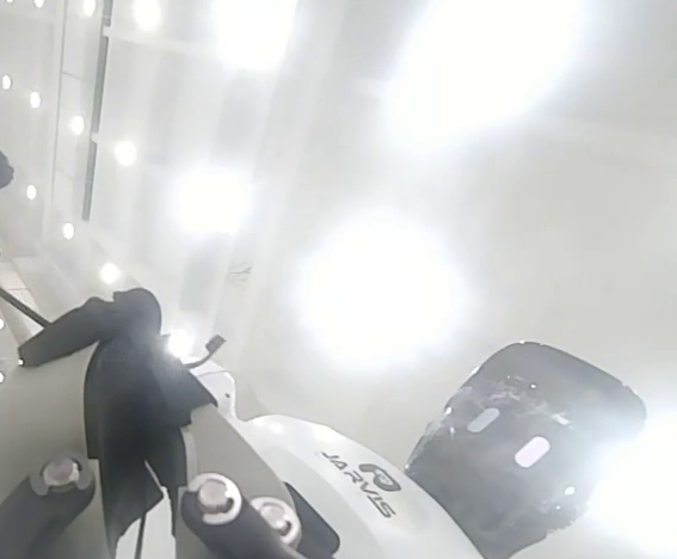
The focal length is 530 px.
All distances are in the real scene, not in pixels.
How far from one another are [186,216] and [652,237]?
348.0 cm

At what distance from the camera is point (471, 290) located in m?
4.21

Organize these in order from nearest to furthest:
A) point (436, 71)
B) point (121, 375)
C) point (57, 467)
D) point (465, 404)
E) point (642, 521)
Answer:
point (57, 467) < point (121, 375) < point (465, 404) < point (642, 521) < point (436, 71)

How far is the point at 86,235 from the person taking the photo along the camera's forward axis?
19.705 feet

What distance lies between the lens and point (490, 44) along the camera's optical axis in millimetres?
4241

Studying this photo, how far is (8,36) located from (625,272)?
22.605 ft

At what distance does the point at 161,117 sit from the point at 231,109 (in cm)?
90.0

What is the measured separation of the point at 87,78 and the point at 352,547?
6654mm

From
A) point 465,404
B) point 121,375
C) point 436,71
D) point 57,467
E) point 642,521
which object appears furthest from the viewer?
point 436,71

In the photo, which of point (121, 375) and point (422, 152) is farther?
point (422, 152)

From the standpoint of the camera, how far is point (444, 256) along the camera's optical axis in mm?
4303

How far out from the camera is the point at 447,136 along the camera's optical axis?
4328mm

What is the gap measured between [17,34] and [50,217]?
7.678ft

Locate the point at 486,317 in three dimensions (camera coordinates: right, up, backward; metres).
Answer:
(0.898, -0.302, -4.173)

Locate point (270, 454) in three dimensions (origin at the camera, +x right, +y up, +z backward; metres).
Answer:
(-0.056, -0.146, -0.435)

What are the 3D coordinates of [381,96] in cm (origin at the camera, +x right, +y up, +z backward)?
(20.7, 131.1, -455.2)

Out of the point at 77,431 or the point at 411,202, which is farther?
the point at 411,202

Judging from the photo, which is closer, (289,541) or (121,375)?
(289,541)

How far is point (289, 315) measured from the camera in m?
4.85

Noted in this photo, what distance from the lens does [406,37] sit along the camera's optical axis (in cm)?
448.8

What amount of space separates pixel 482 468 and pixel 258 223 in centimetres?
457.6

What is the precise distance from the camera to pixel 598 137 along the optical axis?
12.970 feet

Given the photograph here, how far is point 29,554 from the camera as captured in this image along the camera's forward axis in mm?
66
